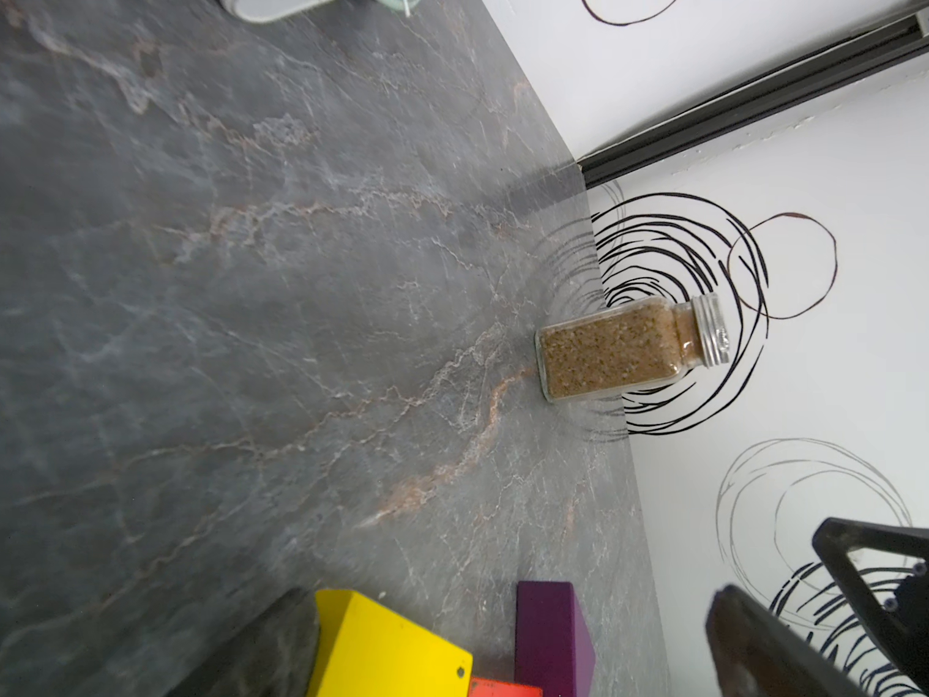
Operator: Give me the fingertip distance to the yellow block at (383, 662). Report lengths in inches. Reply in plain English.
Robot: Right now, the yellow block at (383, 662) is 1.6 inches from the gripper tips.
